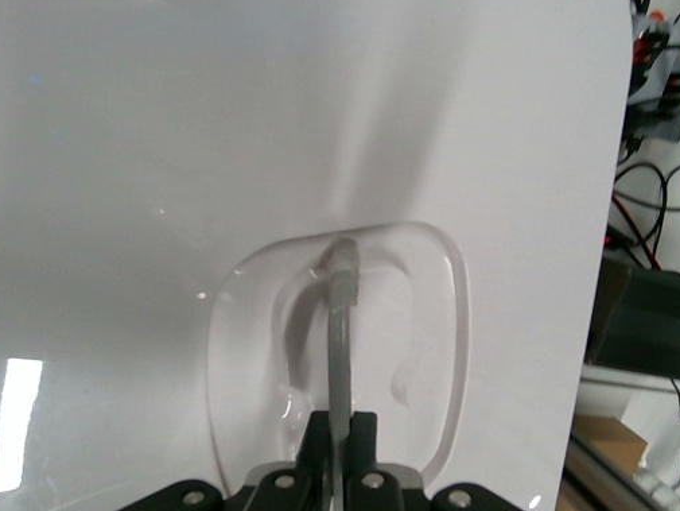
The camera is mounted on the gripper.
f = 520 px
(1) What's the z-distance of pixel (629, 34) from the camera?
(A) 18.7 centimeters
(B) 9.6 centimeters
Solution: (A)
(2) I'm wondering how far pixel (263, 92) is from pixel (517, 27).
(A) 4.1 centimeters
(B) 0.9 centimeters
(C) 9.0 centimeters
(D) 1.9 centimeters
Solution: (C)
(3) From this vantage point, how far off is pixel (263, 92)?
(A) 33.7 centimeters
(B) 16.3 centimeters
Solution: (B)
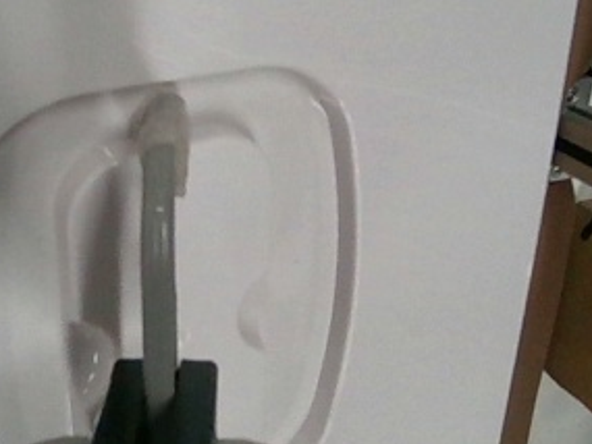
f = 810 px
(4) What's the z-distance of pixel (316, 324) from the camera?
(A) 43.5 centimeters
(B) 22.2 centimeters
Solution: (B)
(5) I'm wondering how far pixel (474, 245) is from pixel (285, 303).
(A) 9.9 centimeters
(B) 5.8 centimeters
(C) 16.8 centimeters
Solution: (B)
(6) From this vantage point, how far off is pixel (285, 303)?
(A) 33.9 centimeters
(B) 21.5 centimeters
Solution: (B)
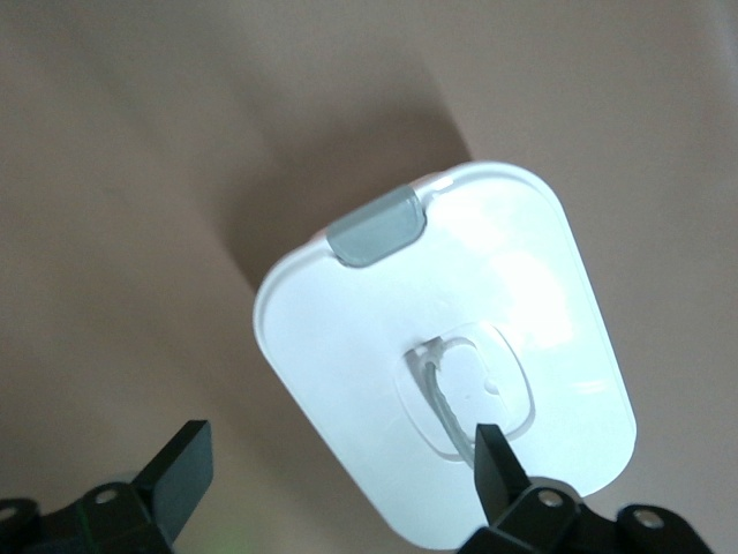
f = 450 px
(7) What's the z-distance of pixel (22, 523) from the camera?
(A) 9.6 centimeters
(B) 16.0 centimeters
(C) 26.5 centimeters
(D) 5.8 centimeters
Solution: (A)
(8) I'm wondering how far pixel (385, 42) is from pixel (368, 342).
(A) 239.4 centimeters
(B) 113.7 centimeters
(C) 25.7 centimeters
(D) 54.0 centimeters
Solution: (C)
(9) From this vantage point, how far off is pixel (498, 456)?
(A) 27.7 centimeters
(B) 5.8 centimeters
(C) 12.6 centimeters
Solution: (C)
